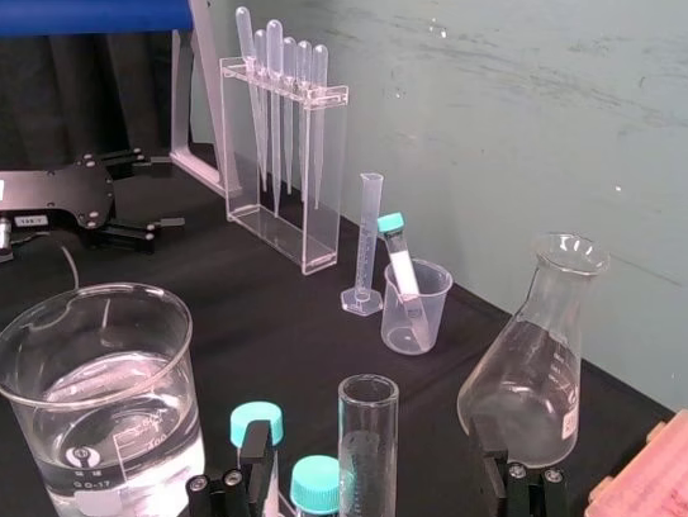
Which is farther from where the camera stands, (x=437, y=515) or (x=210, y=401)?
(x=210, y=401)

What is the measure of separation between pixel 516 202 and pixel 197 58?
48.9cm

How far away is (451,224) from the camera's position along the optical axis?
86.2 centimetres

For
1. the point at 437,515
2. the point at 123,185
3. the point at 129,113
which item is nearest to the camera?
the point at 437,515

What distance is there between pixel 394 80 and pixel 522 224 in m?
0.34

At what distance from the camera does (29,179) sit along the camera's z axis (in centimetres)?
37.8

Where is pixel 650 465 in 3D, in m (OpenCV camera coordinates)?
(0.176, 0.119, 0.285)

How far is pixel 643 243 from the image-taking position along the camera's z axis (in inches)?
24.53

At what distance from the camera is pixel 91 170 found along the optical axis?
0.40 metres

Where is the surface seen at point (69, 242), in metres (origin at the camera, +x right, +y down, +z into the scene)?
(-0.308, -0.018, 0.554)

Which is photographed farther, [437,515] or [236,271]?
[236,271]

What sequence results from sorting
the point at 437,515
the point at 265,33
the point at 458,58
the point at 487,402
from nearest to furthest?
the point at 437,515 → the point at 487,402 → the point at 265,33 → the point at 458,58

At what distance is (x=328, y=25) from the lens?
0.96 metres

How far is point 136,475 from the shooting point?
25.4 cm

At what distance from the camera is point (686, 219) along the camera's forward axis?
0.58m

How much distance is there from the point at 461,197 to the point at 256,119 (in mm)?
400

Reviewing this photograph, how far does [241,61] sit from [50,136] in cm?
70.1

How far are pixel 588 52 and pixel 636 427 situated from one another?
0.45 metres

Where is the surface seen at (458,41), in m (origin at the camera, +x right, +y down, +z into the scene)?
(0.170, -0.325, 0.743)

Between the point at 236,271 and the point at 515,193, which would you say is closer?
the point at 236,271

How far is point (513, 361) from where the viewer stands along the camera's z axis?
0.33 meters

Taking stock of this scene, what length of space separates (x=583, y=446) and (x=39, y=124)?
110.3 centimetres

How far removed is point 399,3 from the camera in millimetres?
808
